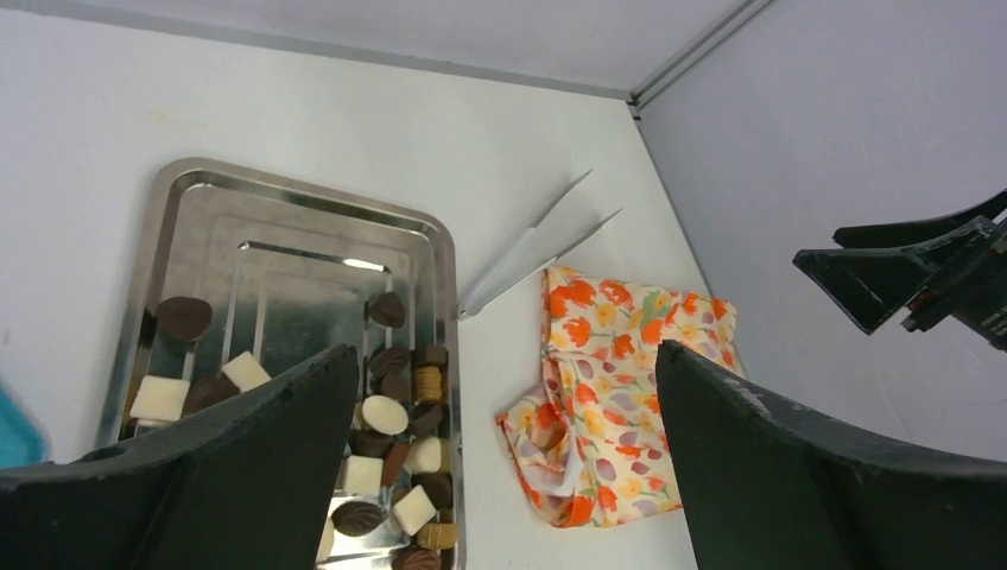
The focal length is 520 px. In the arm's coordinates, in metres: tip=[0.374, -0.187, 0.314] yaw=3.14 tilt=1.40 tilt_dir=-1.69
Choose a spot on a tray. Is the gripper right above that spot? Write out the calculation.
Tray: at (267, 244)
Spot straight below the gripper: (286, 473)
Error right in the picture ≈ -0.048 m
Error up in the picture ≈ 0.179 m
Picture right, in the arm's axes = (cos(yaw), sin(yaw)) = (cos(3.14), sin(3.14)) = (-1.000, 0.002)
Picture up, in the arm's axes = (-sin(yaw), cos(yaw)) = (-0.002, -1.000)
Move = error right × picture right + error up × picture up = -0.048 × (-1.000, 0.002) + 0.179 × (-0.002, -1.000) = (0.048, -0.179) m
New position = tip + move = (0.374, -0.187) + (0.048, -0.179) = (0.422, -0.366) m
Distance to move = √(0.048² + (-0.179)²) = 0.185 m
Lined up (within 0.02 m)? 0.185 ≥ 0.02, so no
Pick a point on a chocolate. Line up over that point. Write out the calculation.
Chocolate: at (183, 314)
Spot straight below the gripper: (286, 473)
Error right in the picture ≈ -0.091 m
Error up in the picture ≈ 0.099 m
Picture right, in the arm's axes = (cos(yaw), sin(yaw)) = (cos(3.14), sin(3.14)) = (-1.000, 0.002)
Picture up, in the arm's axes = (-sin(yaw), cos(yaw)) = (-0.002, -1.000)
Move = error right × picture right + error up × picture up = -0.091 × (-1.000, 0.002) + 0.099 × (-0.002, -1.000) = (0.091, -0.099) m
New position = tip + move = (0.374, -0.187) + (0.091, -0.099) = (0.465, -0.286) m
Distance to move = √(0.091² + (-0.099)²) = 0.134 m
Lined up before moving (within 0.02 m)? 0.134 ≥ 0.02, so no
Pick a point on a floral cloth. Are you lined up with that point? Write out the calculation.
Floral cloth: at (586, 415)
Spot straight below the gripper: (286, 473)
Error right in the picture ≈ 0.282 m
Error up in the picture ≈ 0.075 m
Picture right, in the arm's axes = (cos(yaw), sin(yaw)) = (cos(3.14), sin(3.14)) = (-1.000, 0.002)
Picture up, in the arm's axes = (-sin(yaw), cos(yaw)) = (-0.002, -1.000)
Move = error right × picture right + error up × picture up = 0.282 × (-1.000, 0.002) + 0.075 × (-0.002, -1.000) = (-0.282, -0.074) m
New position = tip + move = (0.374, -0.187) + (-0.282, -0.074) = (0.092, -0.261) m
Distance to move = √((-0.282)² + (-0.074)²) = 0.292 m
Lined up (within 0.02 m)? 0.292 ≥ 0.02, so no
